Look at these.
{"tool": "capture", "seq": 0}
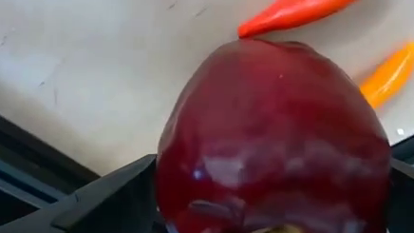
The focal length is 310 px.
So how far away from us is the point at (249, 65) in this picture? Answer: 91 millimetres
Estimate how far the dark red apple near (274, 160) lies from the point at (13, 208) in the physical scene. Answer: 173 millimetres
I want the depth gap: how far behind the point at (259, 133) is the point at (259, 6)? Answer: 44 millimetres
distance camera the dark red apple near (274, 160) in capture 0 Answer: 72 millimetres
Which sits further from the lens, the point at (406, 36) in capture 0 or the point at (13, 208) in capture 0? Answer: the point at (13, 208) in capture 0
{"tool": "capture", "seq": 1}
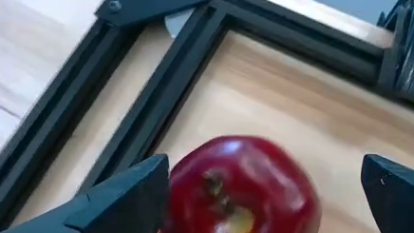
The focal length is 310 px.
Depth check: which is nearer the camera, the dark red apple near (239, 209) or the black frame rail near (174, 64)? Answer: the dark red apple
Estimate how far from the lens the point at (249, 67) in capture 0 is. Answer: 90 millimetres
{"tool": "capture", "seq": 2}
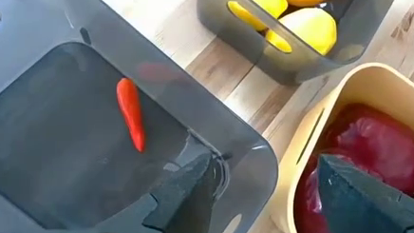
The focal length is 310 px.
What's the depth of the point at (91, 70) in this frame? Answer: 256 millimetres
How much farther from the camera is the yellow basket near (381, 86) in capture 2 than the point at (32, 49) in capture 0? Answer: 82 millimetres
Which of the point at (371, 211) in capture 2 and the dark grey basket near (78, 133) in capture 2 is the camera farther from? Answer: the dark grey basket near (78, 133) in capture 2
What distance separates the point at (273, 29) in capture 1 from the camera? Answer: 188 millimetres
